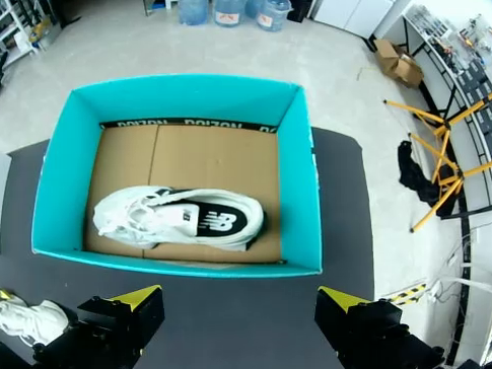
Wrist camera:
Query: width check, the shoe located at <145, 216> vs 100 millimetres: is it wider
Result: no
Query: Find the depth of the shoe located at <145, 216>. (in millimetres) Leave out the unit.
Result: 294
Query: Please compute the straight-line distance between the shoebox located at <231, 133> and the shoe located at <145, 216>. (in millimetres) Leave out the unit.
Result: 241
